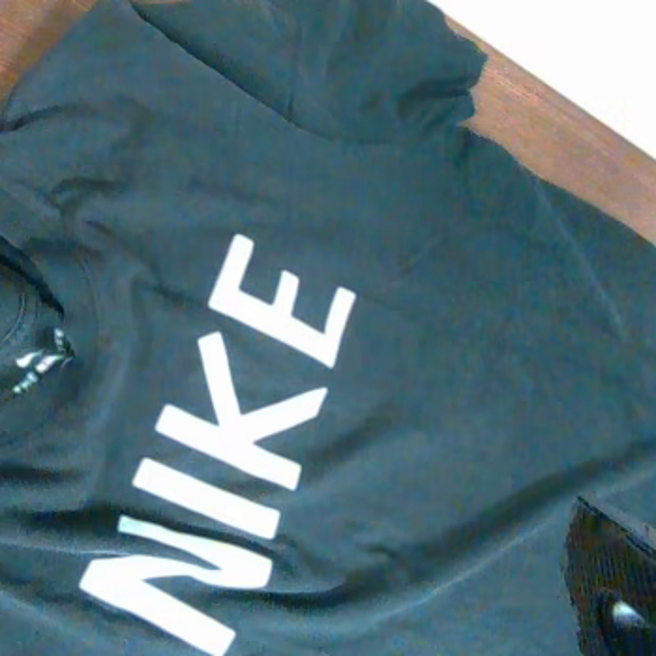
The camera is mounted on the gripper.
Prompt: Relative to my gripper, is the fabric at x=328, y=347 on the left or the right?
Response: Right.

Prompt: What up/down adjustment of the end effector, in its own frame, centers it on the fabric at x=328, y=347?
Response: 10.0 centimetres down.

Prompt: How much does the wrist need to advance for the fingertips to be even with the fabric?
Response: 24.3 centimetres.

